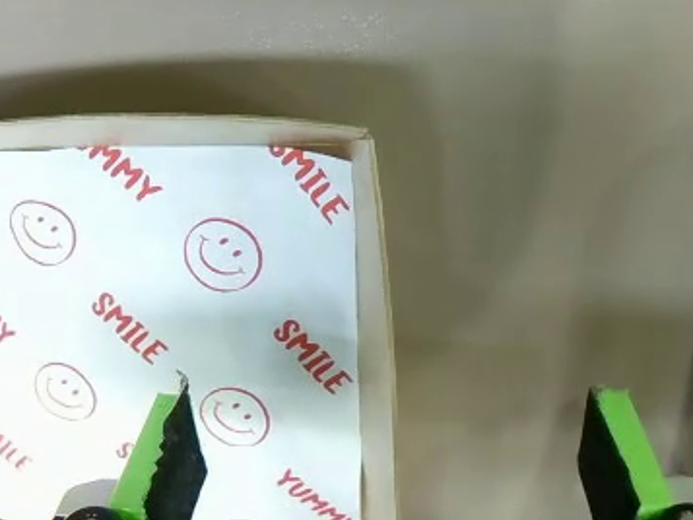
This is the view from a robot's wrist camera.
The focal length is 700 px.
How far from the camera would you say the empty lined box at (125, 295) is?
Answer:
0.155 m.
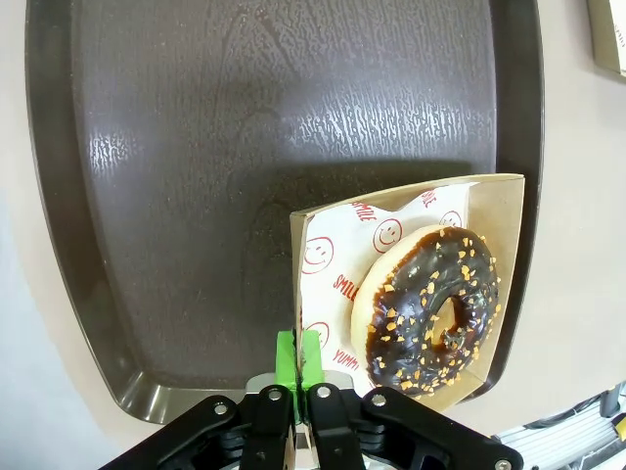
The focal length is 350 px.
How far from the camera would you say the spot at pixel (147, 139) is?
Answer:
0.182 m.
